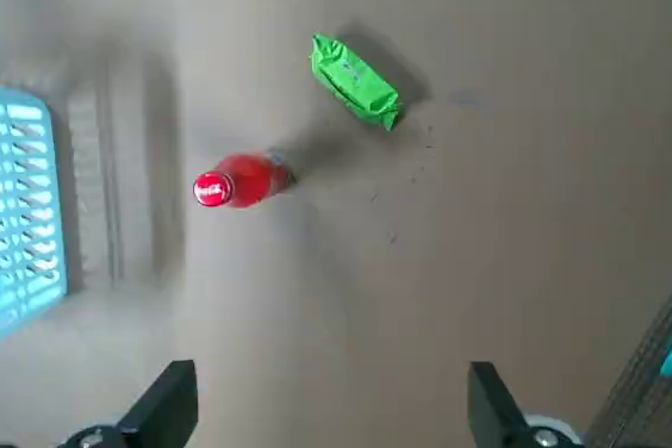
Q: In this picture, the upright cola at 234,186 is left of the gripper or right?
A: Pretty sure it's left.
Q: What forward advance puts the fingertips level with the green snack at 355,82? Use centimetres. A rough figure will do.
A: 34 centimetres in the pointing direction.
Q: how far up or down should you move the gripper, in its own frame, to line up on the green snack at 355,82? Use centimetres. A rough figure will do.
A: Shift 14 centimetres up.
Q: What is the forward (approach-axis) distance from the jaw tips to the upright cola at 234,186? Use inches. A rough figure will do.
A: About 9 inches.
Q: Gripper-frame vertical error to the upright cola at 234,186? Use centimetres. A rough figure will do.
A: It's 4 centimetres up.
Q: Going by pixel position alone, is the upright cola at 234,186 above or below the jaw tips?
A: In the photo, the upright cola at 234,186 is above the jaw tips.
